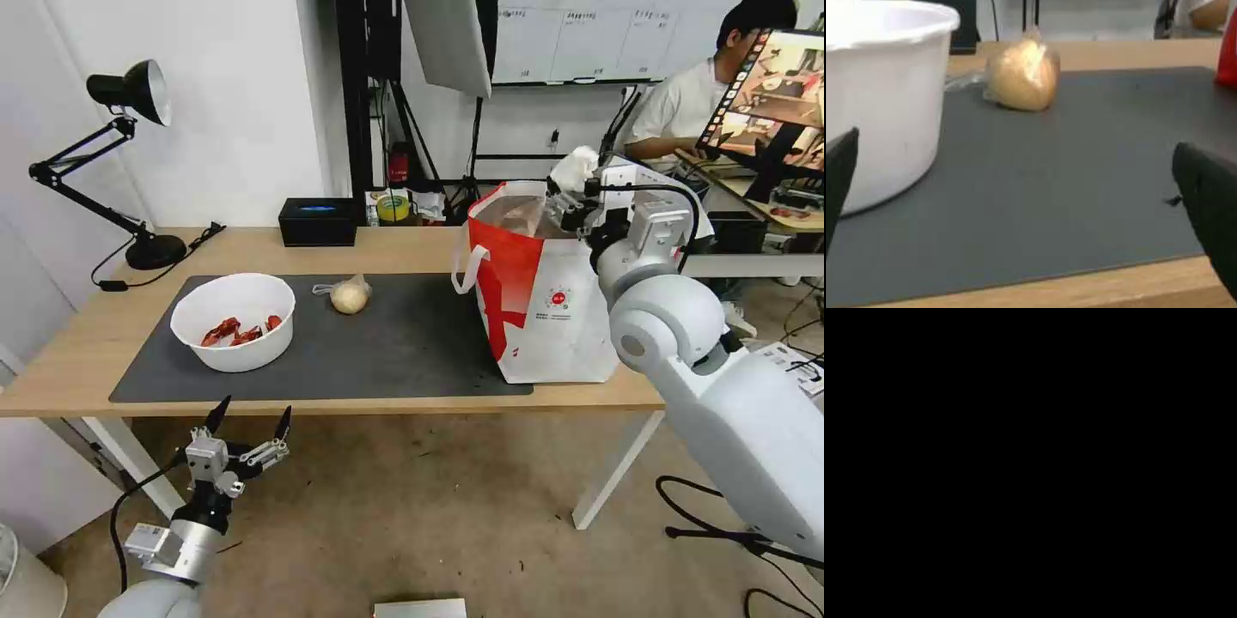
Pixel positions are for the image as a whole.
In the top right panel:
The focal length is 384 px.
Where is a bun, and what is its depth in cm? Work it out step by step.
Pixel: (1021, 73)
Opposite edges: (987, 64), (1058, 76)
Apparent size = √((1058 - 987)² + (76 - 64)²) = 72 px
True size ≈ 8.1 cm
Distance = focal length × true size / apparent size = 384 × 8.1 / 72 = 43.2 cm
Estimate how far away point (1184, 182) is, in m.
0.12
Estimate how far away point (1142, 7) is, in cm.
306.8
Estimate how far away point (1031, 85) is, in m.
0.42
